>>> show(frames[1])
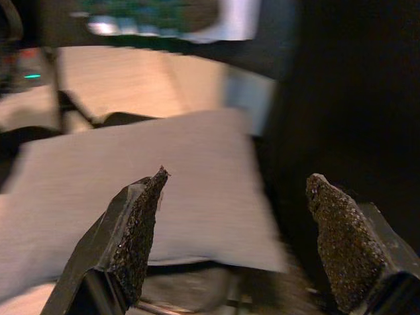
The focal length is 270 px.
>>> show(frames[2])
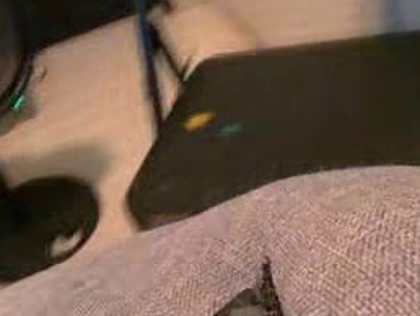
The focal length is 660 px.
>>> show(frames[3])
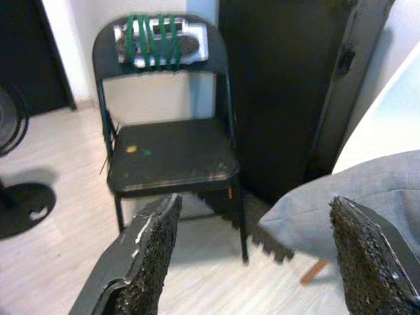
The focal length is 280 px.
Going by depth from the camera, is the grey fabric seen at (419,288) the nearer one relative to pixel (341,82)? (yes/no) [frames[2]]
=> Yes
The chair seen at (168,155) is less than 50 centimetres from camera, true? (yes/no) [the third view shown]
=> No
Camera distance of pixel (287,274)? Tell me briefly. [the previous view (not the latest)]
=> Approximately 10.0 centimetres.
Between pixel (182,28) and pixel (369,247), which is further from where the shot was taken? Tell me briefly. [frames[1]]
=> Pixel (182,28) is the more distant one.
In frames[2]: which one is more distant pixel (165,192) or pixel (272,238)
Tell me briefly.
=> Pixel (165,192) is the farther one.
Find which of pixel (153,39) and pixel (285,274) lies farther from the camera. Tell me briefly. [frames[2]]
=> I'd go with pixel (153,39).
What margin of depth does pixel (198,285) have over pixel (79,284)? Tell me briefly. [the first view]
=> My estimate is 31.8 centimetres.
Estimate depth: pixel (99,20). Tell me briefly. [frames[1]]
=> Around 39.9 centimetres.
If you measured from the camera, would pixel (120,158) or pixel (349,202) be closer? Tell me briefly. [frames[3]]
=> Pixel (349,202) is closest.
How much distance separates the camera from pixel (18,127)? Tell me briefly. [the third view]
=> 104.0 centimetres.
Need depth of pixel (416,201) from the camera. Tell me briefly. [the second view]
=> Approximately 9.9 centimetres.
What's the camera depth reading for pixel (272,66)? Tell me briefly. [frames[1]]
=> It's about 39.4 centimetres away.
